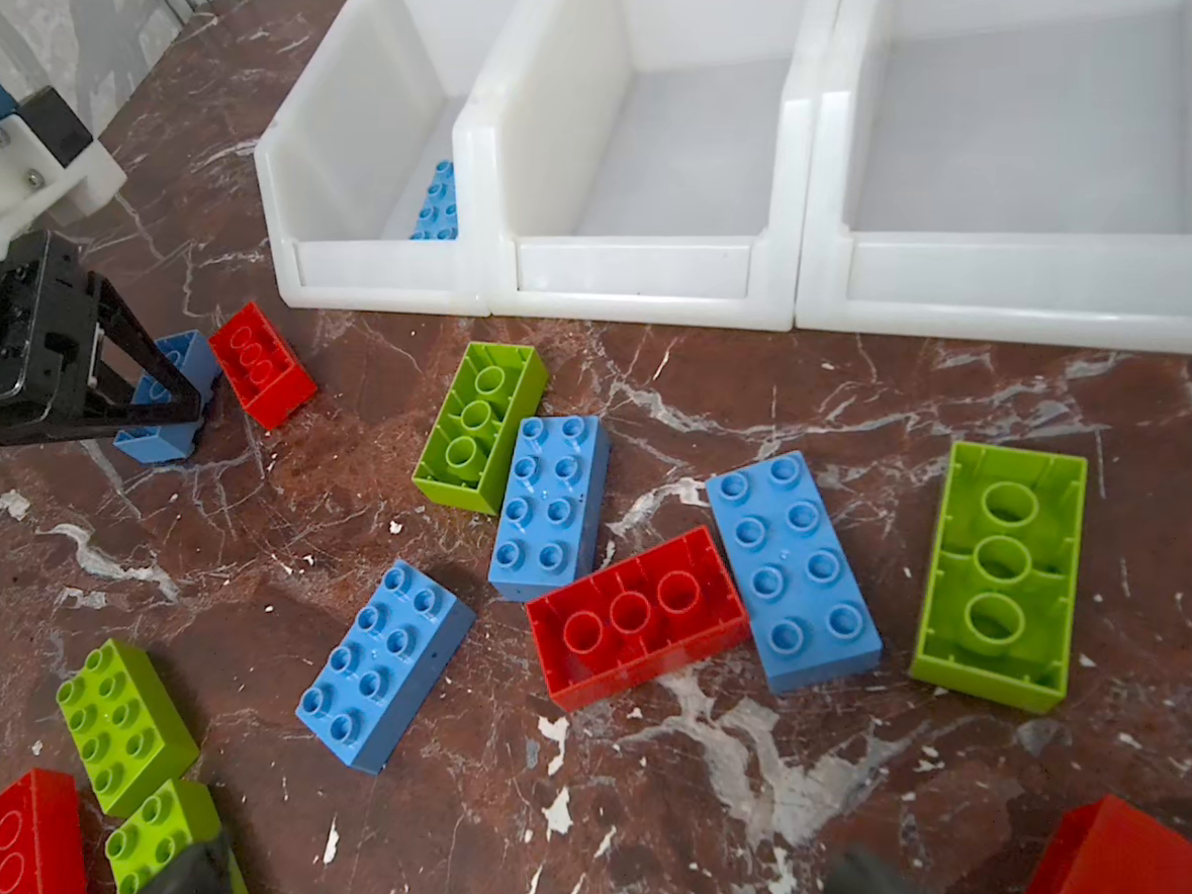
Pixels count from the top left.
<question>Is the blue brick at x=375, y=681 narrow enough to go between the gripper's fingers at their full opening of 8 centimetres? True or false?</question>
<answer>true</answer>
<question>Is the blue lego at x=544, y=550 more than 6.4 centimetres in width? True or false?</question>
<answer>false</answer>
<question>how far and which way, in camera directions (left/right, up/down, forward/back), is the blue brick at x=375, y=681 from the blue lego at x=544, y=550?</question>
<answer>left by 5.8 centimetres / down by 4.2 centimetres / forward by 0.3 centimetres</answer>
